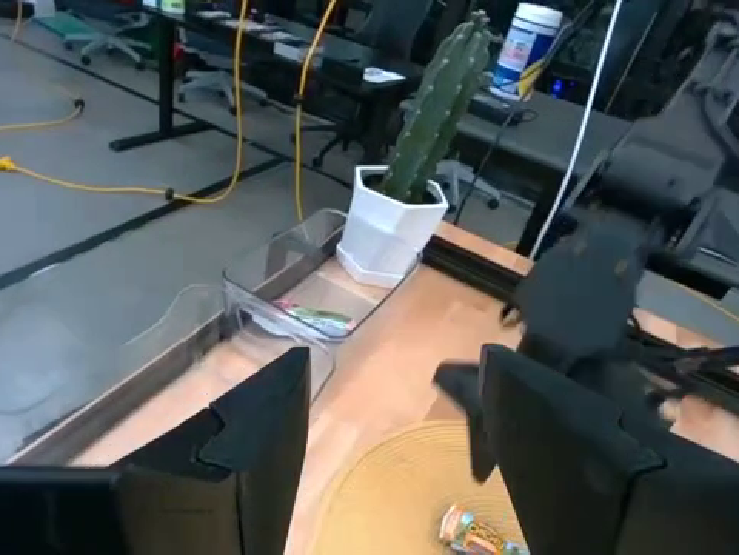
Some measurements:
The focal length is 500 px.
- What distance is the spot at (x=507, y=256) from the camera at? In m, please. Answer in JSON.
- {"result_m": 0.93}
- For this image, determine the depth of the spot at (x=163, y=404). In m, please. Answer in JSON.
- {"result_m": 0.49}
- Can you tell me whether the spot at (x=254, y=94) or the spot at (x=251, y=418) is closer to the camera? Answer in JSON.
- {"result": "spot at (x=251, y=418)"}
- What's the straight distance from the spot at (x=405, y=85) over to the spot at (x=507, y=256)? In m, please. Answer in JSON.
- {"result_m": 1.53}
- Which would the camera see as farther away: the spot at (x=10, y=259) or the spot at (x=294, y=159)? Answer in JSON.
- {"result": "spot at (x=294, y=159)"}
